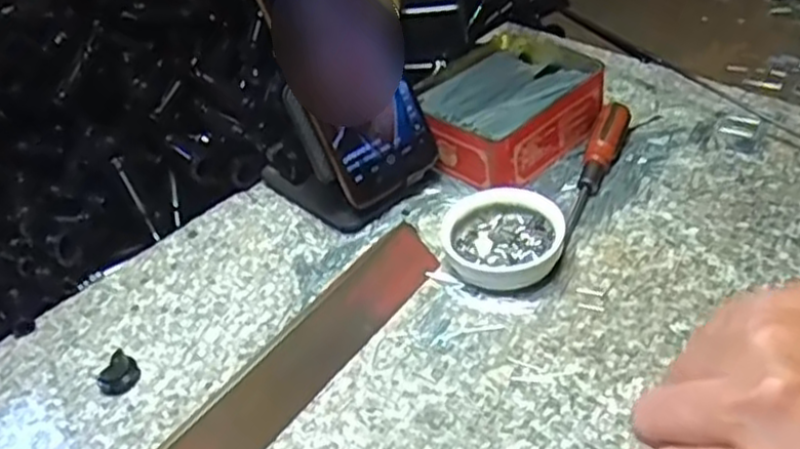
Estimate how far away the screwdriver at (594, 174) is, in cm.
49.3
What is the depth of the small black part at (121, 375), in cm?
43.4
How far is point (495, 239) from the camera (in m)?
0.447
